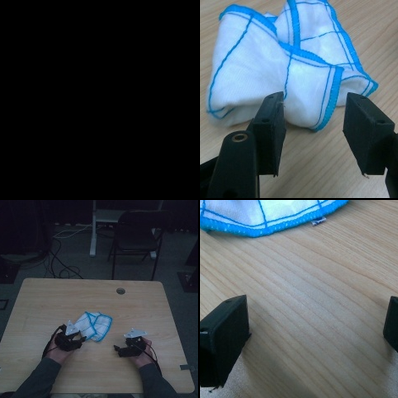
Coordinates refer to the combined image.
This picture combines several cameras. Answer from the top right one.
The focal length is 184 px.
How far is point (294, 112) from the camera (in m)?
0.15
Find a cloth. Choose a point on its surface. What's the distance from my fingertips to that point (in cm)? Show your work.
Where the fingertips would meet: pixel (313, 113), depth ≈ 11.4 cm
Cloth: pixel (288, 63), depth ≈ 15.3 cm
Forward = object depth − fingertip depth = 15.3 − 11.4 = 3.9 cm
Right of the fingertips ≈ -1.8 cm
Down from the fingertips ≈ -3.9 cm
Straight-line distance = √(forward² + right² + down²) = √(3.9² + (-1.8)² + (-3.9)²) = 5.8 cm
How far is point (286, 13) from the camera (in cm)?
18.0
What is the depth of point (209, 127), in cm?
16.0
